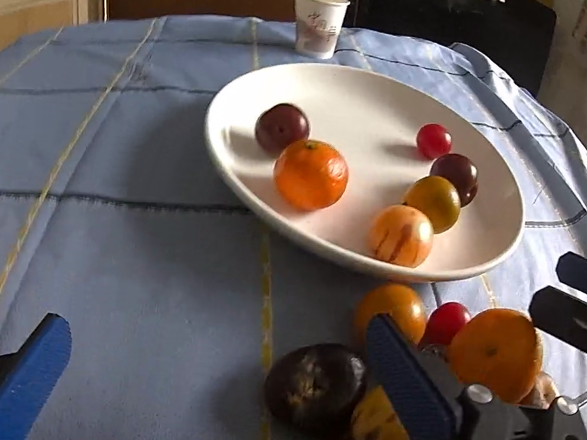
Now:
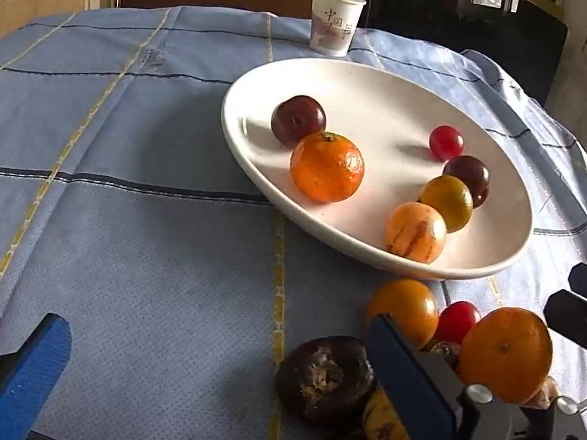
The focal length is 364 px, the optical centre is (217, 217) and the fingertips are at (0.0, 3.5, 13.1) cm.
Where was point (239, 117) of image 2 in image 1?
[222, 128]
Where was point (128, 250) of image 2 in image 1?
[119, 266]
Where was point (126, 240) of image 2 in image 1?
[116, 257]
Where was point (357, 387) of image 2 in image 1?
[344, 394]
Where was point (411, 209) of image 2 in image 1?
[396, 212]
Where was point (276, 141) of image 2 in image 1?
[260, 150]
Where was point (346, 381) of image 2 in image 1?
[333, 388]
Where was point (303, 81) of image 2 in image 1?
[286, 88]
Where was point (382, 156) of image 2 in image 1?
[368, 158]
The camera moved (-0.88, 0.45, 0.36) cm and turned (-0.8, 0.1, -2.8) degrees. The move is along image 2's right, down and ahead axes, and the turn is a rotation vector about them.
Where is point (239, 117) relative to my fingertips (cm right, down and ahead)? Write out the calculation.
Same point in image 1: (222, 128)
Lens distortion: small
Without the rotation = (222, 128) rotated by (0.8, -0.1, 2.8) degrees = (226, 123)
Parallax in x = 226 - 239 = -13 px
Pixels from centre = 226 - 217 = 9 px
Depth = (focal length × move right - pixels from centre × move ahead) / parallax = (364 × (-0.88) - 9 × 0.36) / (-13) = (-320.32 - 3.24) / (-13) = -323.56 / (-13) = 24.9 cm
Right of the camera ≈ 1.5 cm
Down from the camera ≈ -7.0 cm
From the fingertips = (right, down, depth) - fingertips = (1.5, -7.0, 24.9) - (0.0, 3.5, 13.1) = (1.5, -10.5, 11.8) cm
Would closing now pinch that exact spot? no
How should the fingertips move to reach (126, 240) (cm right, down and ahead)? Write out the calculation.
Same point in image 1: (116, 257)
Lens distortion: too large to triangulate
Depth ≈ 20.7 cm
Right of the camera ≈ -5.3 cm
Down from the camera ≈ 1.4 cm
From the fingertips = (right, down, depth) - fingertips = (-5.3, 1.4, 20.7) - (0.0, 3.5, 13.1) = (-5.3, -2.1, 7.6) cm
Would closing now pinch that exact spot? no
